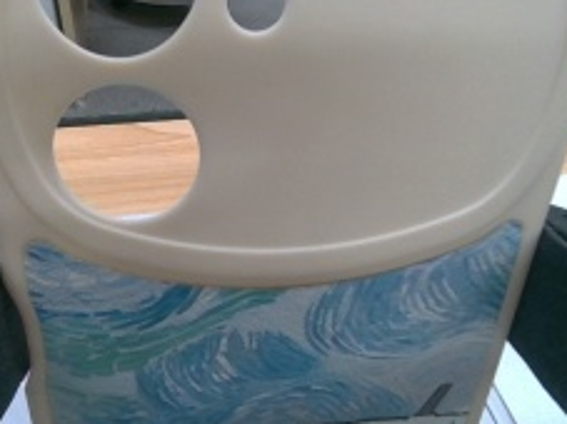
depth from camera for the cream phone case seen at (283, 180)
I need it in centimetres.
7 centimetres.
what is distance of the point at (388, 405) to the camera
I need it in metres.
0.09 metres.
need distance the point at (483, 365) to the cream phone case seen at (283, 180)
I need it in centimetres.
5 centimetres.
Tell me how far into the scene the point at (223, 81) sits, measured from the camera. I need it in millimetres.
61 millimetres.
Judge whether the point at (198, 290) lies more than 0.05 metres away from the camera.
Yes.
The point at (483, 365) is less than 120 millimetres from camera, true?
Yes.
